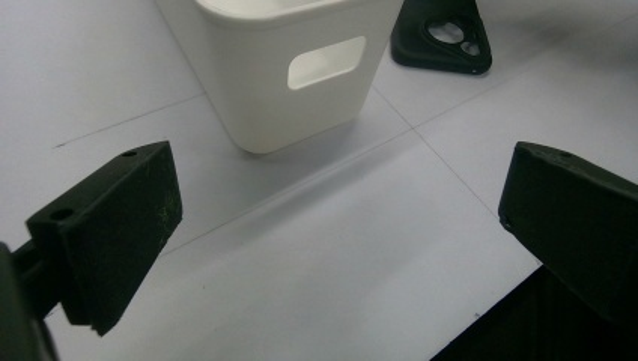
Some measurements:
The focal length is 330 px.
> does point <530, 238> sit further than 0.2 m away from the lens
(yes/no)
no
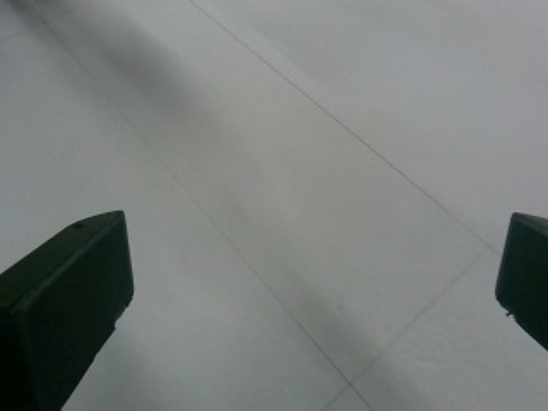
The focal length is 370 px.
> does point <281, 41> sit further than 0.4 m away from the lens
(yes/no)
no
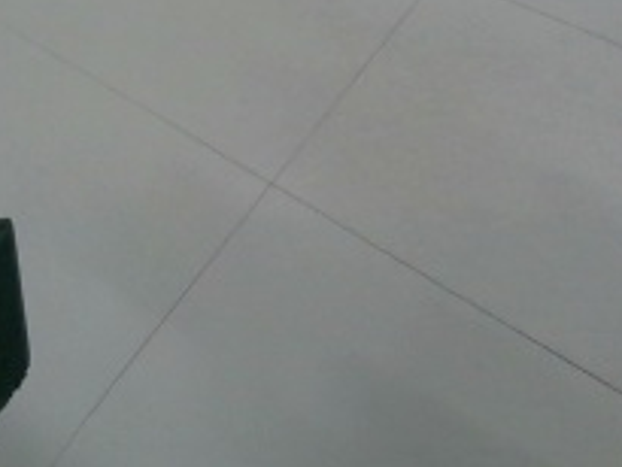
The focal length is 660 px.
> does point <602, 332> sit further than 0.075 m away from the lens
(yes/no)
yes
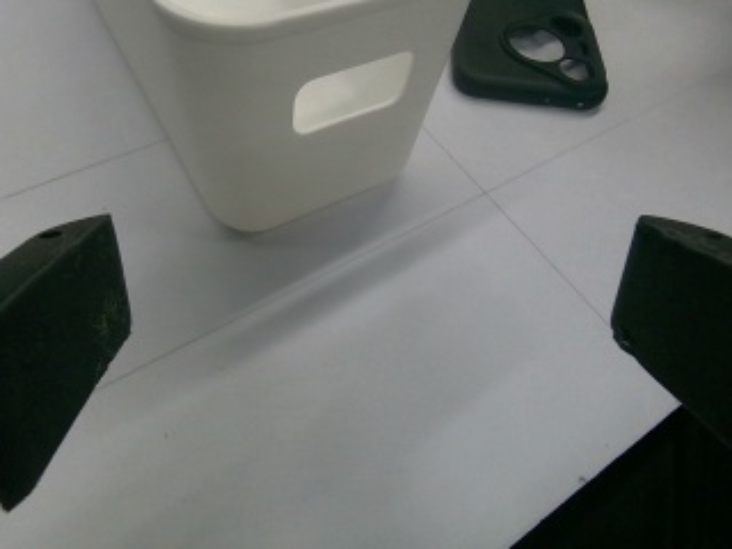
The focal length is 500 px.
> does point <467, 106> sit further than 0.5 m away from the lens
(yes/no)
no
